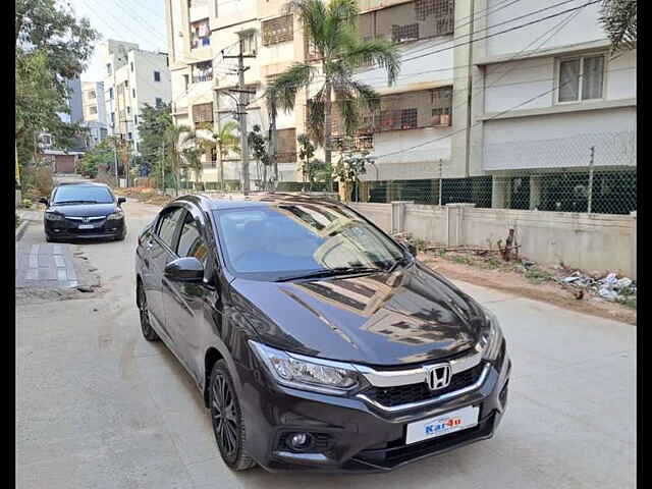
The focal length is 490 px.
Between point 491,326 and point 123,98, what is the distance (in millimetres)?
61971

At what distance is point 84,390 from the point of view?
399cm

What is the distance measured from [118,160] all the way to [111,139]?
239 centimetres

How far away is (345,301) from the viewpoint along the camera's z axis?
2.88 m

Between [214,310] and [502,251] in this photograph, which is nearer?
[214,310]

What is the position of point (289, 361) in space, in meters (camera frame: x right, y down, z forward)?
(-0.18, 0.57, 2.41)

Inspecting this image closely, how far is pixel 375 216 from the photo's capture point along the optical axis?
12484mm

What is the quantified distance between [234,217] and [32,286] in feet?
17.4

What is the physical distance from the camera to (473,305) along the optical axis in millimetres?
3133

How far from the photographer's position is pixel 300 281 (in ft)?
10.3

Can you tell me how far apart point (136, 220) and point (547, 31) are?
1518 cm

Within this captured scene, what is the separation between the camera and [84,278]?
8.16 meters

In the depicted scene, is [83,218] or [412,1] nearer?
[83,218]

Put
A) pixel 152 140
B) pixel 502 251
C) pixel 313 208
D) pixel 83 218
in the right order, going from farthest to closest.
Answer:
1. pixel 152 140
2. pixel 83 218
3. pixel 502 251
4. pixel 313 208

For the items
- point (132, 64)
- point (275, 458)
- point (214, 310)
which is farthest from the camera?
point (132, 64)

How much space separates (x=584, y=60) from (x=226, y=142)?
19.1m

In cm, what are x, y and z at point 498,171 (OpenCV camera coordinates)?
(550, -232, 1573)

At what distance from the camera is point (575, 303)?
6473mm

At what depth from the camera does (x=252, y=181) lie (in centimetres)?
2819

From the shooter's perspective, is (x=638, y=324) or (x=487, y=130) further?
(x=487, y=130)

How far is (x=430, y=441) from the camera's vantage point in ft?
8.05

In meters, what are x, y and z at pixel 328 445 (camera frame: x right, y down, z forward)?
(0.01, 0.95, 2.34)

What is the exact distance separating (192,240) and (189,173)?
3317cm
